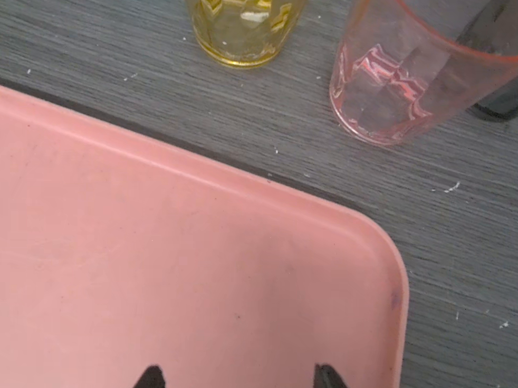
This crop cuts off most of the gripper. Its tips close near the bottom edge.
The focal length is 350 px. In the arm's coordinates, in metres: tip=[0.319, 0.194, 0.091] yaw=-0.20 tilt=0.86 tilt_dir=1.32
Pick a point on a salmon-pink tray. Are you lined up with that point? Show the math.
Salmon-pink tray: pixel (31, 270)
Spot straight below the gripper: (231, 362)
Offset right in the picture ≈ -0.097 m
Offset up in the picture ≈ 0.039 m
Picture right, in the arm's axes = (cos(yaw), sin(yaw)) = (cos(-0.20), sin(-0.20)) = (0.980, -0.199)
Picture up, in the arm's axes = (-sin(yaw), cos(yaw)) = (0.199, 0.980)
Move = offset right * picture right + offset up * picture up = -0.097 * (0.980, -0.199) + 0.039 * (0.199, 0.980) = (-0.087, 0.058) m
Target = tip + move = (0.319, 0.194) + (-0.087, 0.058) = (0.232, 0.252) m
Distance to move = sqrt((-0.087)^2 + 0.058^2) = 0.105 m
Lined up (within 0.02 m)? 0.105 >= 0.02, so no
